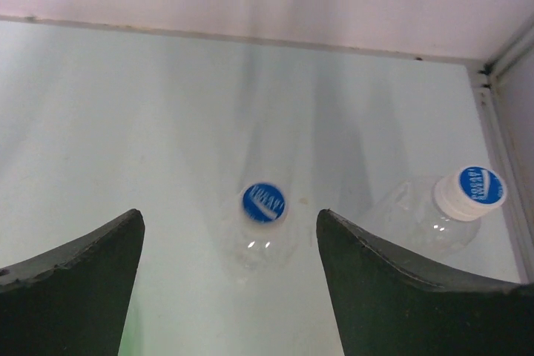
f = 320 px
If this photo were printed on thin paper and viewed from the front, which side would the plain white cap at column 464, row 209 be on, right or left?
right
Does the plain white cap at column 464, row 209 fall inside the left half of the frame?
no
